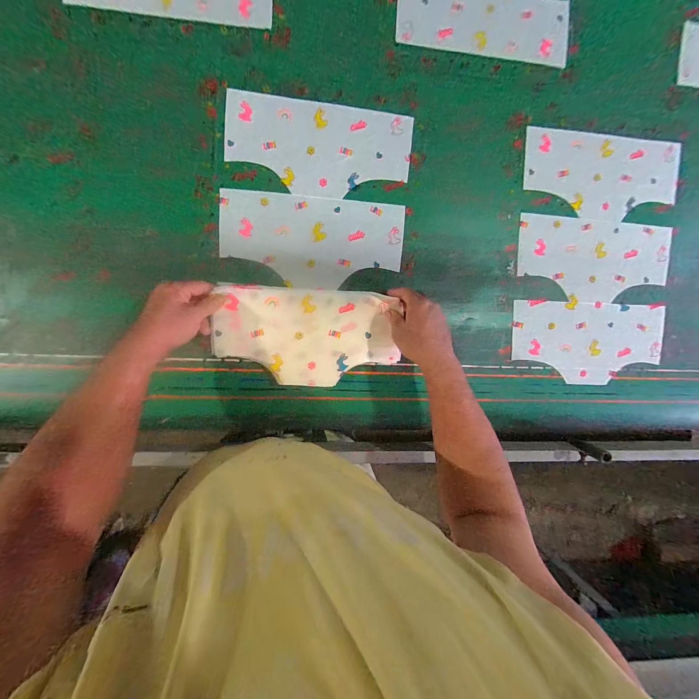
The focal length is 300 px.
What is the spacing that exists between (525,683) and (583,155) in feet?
2.481

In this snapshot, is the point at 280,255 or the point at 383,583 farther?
the point at 280,255

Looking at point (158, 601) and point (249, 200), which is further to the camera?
point (249, 200)

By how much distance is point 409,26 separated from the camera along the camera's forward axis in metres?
0.519

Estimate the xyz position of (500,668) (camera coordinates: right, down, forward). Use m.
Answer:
(0.092, 0.194, 0.184)

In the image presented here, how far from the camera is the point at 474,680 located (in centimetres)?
17.9

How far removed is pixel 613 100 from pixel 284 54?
60.2 centimetres

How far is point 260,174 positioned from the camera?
505 mm

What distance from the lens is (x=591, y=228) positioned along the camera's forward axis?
56.8cm

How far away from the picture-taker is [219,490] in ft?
1.106

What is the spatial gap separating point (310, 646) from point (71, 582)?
9.83 inches

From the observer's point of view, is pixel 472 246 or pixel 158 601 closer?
pixel 158 601

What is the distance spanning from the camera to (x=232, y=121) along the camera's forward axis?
19.66 inches

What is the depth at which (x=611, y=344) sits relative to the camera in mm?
586

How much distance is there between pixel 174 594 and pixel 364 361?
371mm

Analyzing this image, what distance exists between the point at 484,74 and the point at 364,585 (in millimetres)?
769

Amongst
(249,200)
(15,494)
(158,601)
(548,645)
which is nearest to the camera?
(548,645)

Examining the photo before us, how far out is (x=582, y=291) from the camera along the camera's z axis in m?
0.576

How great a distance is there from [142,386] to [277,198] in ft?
1.160

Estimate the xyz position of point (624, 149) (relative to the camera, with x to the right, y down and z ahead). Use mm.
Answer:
(517, -376, 571)

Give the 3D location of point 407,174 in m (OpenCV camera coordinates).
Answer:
(0.102, -0.305, 0.530)

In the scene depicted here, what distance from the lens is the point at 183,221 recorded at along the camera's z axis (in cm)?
49.9

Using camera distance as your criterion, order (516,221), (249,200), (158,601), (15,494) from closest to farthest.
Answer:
(158,601)
(15,494)
(249,200)
(516,221)
